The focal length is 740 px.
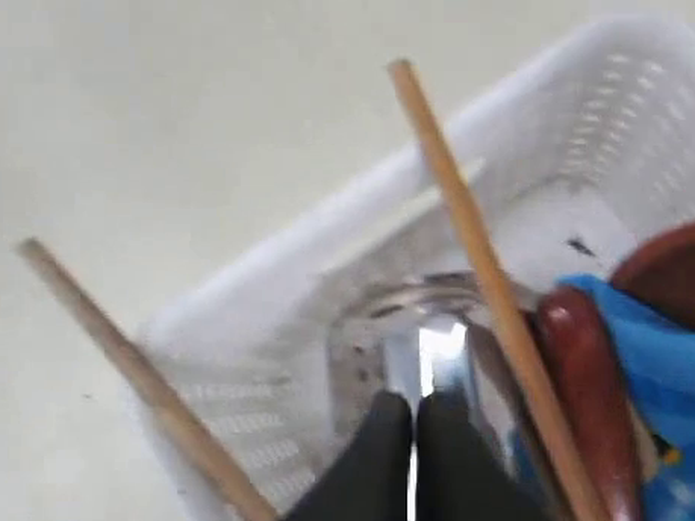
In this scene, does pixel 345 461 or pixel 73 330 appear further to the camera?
pixel 73 330

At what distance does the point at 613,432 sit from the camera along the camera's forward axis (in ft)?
0.527

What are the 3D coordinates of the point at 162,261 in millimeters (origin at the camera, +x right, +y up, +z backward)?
(-62, 0, -257)

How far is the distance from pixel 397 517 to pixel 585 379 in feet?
0.311

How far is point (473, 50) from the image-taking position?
0.256 meters

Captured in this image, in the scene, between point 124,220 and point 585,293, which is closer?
point 585,293

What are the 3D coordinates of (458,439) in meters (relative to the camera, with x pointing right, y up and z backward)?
(0.015, -0.024, -0.098)

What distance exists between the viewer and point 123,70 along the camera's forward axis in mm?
269

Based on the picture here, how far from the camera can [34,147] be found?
26.8 centimetres

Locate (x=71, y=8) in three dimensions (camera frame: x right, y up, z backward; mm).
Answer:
(-98, 90, -274)

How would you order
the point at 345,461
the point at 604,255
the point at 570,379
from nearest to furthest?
the point at 345,461 < the point at 570,379 < the point at 604,255

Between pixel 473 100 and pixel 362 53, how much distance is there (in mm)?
42

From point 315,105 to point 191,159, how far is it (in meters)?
0.047

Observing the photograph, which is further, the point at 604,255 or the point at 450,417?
the point at 604,255

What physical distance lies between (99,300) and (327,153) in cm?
9.1

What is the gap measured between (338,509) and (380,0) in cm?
21.7

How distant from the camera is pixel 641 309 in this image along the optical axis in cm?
16.6

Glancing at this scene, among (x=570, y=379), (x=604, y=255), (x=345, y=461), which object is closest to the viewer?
(x=345, y=461)

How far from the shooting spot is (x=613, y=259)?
0.236 m

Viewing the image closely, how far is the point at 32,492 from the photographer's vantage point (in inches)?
9.89

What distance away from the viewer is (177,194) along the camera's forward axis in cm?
26.0

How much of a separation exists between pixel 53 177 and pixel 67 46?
0.157 ft

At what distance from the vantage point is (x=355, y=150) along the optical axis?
255 mm
